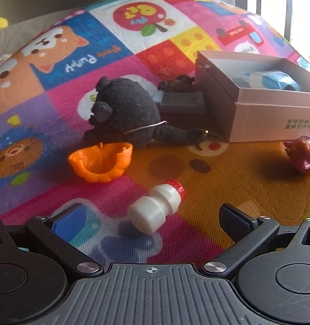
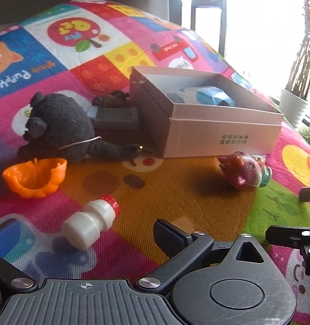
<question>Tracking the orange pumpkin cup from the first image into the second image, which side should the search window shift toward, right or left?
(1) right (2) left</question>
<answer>(2)</answer>
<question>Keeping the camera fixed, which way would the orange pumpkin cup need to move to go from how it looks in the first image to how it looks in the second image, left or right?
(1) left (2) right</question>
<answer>(1)</answer>
